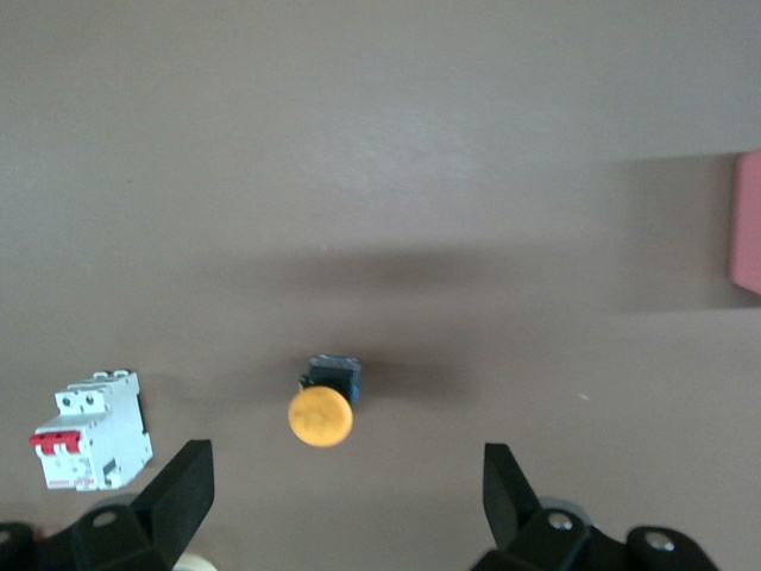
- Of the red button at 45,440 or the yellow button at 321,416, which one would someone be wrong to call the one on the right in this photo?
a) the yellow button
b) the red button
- b)
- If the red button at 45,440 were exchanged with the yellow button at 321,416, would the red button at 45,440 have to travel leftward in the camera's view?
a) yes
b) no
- b)
